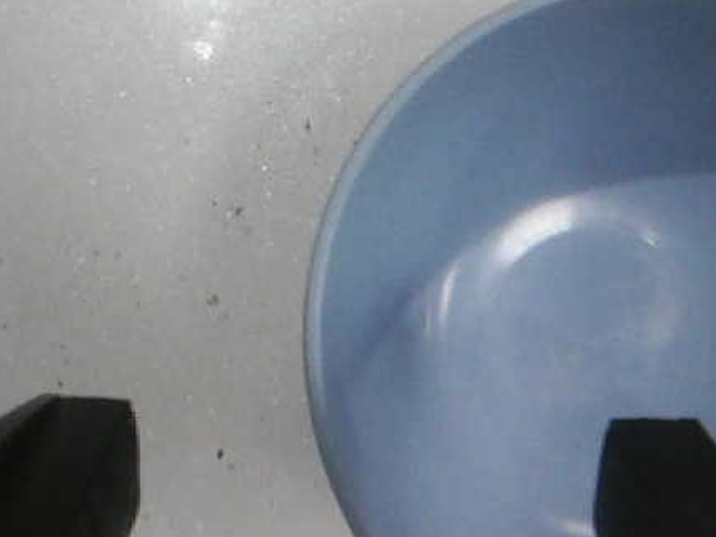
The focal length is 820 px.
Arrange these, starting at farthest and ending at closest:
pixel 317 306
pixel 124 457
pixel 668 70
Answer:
pixel 668 70 > pixel 317 306 > pixel 124 457

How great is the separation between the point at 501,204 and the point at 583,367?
4.6 cm

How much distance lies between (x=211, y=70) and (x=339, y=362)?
9.7cm

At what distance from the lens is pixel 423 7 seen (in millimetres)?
217

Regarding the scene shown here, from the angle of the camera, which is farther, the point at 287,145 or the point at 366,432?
the point at 287,145

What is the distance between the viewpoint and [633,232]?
20.8cm

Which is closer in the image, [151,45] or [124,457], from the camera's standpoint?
[124,457]

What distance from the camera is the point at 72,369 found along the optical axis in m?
0.21

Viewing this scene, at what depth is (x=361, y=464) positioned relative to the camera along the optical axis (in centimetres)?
15.6

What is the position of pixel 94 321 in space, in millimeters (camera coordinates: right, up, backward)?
(-66, -13, -208)

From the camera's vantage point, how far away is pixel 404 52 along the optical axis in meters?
0.21

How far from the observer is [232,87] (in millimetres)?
215

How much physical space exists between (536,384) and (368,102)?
0.08 meters

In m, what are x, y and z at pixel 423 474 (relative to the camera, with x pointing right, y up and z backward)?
(0.015, -0.048, -0.190)

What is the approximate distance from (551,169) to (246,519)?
0.377ft

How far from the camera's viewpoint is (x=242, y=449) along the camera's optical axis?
0.668 ft

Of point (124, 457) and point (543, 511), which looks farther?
point (543, 511)

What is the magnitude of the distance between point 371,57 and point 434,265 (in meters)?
0.06

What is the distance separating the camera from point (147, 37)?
218mm

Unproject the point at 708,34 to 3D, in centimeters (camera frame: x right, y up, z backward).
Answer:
(7.2, 4.8, -16.8)

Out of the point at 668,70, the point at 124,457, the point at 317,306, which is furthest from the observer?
the point at 668,70

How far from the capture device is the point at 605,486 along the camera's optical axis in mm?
104

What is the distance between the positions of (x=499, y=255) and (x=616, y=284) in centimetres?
3.0
